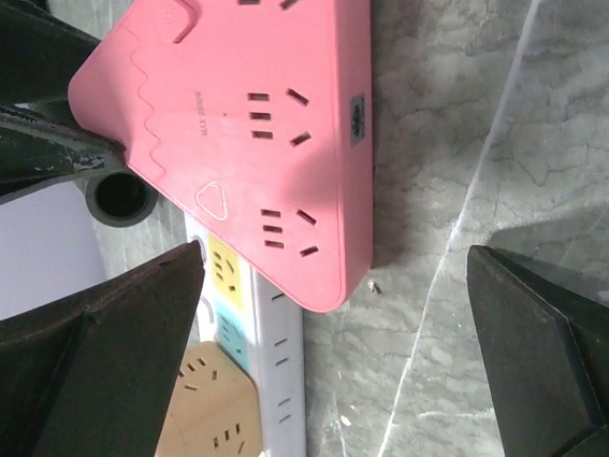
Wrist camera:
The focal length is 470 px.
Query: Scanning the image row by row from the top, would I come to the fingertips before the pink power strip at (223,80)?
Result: No.
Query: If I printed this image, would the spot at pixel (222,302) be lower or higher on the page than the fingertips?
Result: The spot at pixel (222,302) is lower in the image.
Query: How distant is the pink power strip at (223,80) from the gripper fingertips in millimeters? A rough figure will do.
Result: The fingertips are 69 mm from the pink power strip at (223,80).
